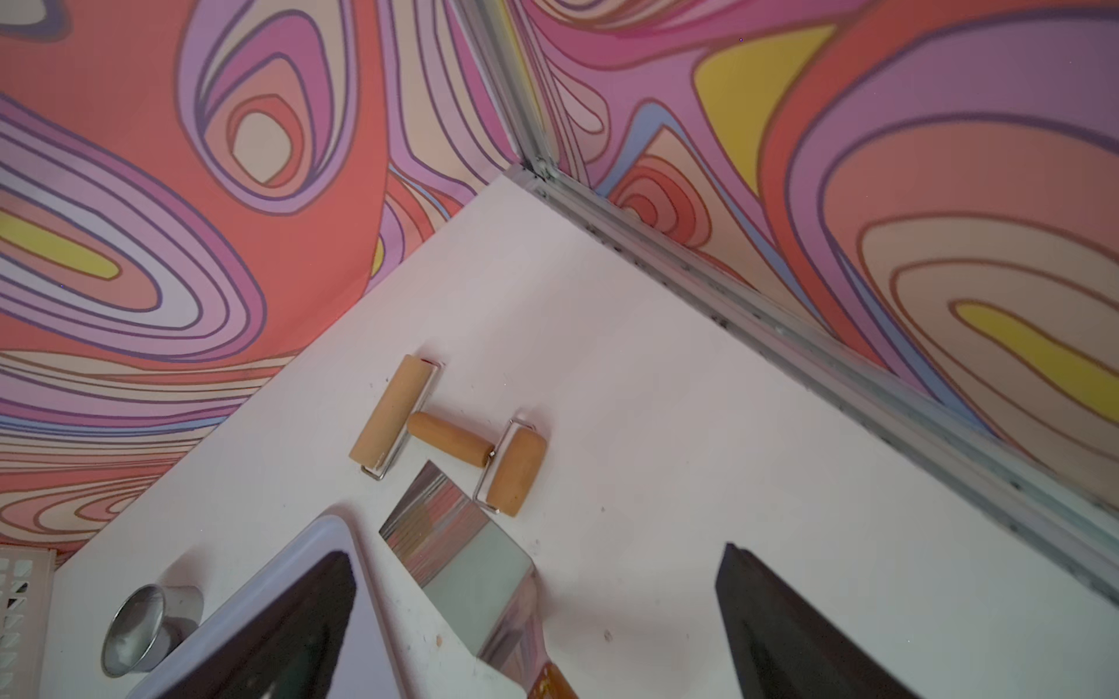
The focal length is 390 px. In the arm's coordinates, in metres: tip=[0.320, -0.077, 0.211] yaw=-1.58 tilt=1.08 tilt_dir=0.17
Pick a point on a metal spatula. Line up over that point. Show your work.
Metal spatula: at (467, 545)
Where the gripper would land: (645, 610)
Offset right in the picture ≈ -0.136 m
Offset up in the picture ≈ 0.043 m
Picture right, in the arm's axes = (cos(yaw), sin(yaw)) = (cos(-1.58), sin(-1.58)) = (-0.009, -1.000)
Picture up, in the arm's axes = (-sin(yaw), cos(yaw)) = (1.000, -0.009)
Move = offset right × picture right + offset up × picture up = -0.136 × (-0.009, -1.000) + 0.043 × (1.000, -0.009) = (0.044, 0.136) m
Goal = tip + move = (0.320, -0.077) + (0.044, 0.136) = (0.364, 0.059) m
Length of the move = √(0.044² + 0.136²) = 0.143 m
Lined up before the move (within 0.02 m)? 0.143 ≥ 0.02, so no
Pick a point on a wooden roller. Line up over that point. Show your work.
Wooden roller: at (449, 445)
Where the gripper would land: (645, 610)
Offset right in the picture ≈ -0.151 m
Offset up in the picture ≈ 0.116 m
Picture right, in the arm's axes = (cos(yaw), sin(yaw)) = (cos(-1.58), sin(-1.58)) = (-0.009, -1.000)
Picture up, in the arm's axes = (-sin(yaw), cos(yaw)) = (1.000, -0.009)
Move = offset right × picture right + offset up × picture up = -0.151 × (-0.009, -1.000) + 0.116 × (1.000, -0.009) = (0.117, 0.150) m
Goal = tip + move = (0.320, -0.077) + (0.117, 0.150) = (0.437, 0.073) m
Length of the move = √(0.117² + 0.150²) = 0.190 m
Lined up before the move (within 0.02 m)? 0.190 ≥ 0.02, so no
